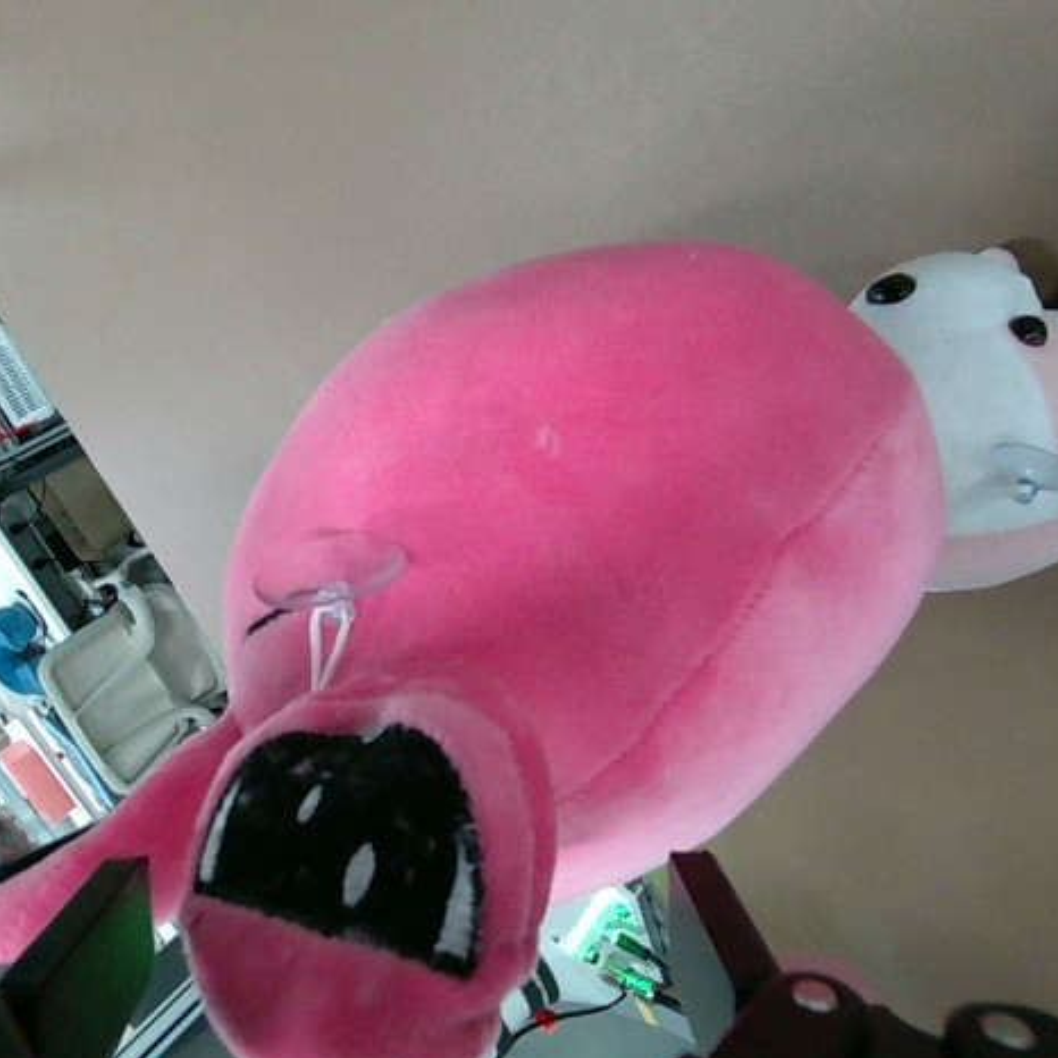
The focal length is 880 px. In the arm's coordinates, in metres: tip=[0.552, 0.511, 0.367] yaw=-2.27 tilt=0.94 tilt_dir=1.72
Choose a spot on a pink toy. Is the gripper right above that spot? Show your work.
Pink toy: at (591, 534)
Spot straight below the gripper: (1027, 236)
Offset right in the picture: about -0.006 m
Offset up in the picture: about 0.042 m (measured in the arm's xy plane; from this camera angle, the point appears below the landing spot)
Picture right, in the arm's axes = (cos(yaw), sin(yaw)) = (cos(-2.27), sin(-2.27)) = (-0.644, -0.765)
Picture up, in the arm's axes = (-sin(yaw), cos(yaw)) = (0.765, -0.644)
Move = offset right * picture right + offset up * picture up = -0.006 * (-0.644, -0.765) + 0.042 * (0.765, -0.644) = (0.036, -0.022) m
New position = tip + move = (0.552, 0.511) + (0.036, -0.022) = (0.588, 0.489) m
Length of the move = sqrt(0.036^2 + (-0.022)^2) = 0.042 m
Lined up (within 0.02 m)? 0.042 >= 0.02, so no
